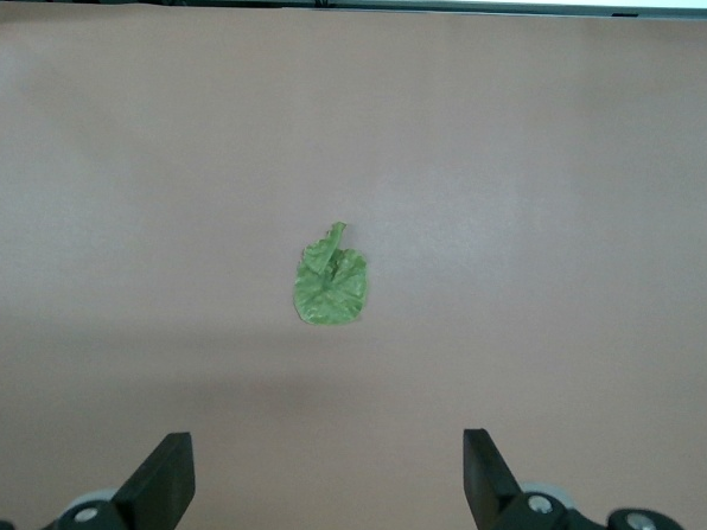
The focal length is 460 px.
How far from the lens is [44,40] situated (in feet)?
2.142

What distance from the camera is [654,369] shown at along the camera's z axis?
0.625 metres

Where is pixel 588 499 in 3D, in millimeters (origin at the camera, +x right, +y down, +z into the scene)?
(327, 326, 623)

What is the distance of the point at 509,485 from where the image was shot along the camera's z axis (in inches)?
4.47

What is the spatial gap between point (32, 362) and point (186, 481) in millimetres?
643

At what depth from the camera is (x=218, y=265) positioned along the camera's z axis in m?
0.642

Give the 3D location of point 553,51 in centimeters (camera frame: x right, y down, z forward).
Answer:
(28.0, -29.9, 63.6)

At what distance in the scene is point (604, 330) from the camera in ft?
2.058

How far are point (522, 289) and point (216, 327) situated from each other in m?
0.428

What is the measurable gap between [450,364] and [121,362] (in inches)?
18.07

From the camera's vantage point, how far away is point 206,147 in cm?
64.5

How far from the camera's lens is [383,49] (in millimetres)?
642

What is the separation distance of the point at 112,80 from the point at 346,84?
0.332 meters

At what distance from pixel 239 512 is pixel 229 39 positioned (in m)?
0.663

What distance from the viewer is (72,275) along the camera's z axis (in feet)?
2.120

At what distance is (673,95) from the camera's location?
631mm

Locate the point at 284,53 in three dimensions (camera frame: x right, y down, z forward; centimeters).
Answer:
(-9.7, -29.6, 64.5)

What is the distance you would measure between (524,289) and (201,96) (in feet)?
1.727
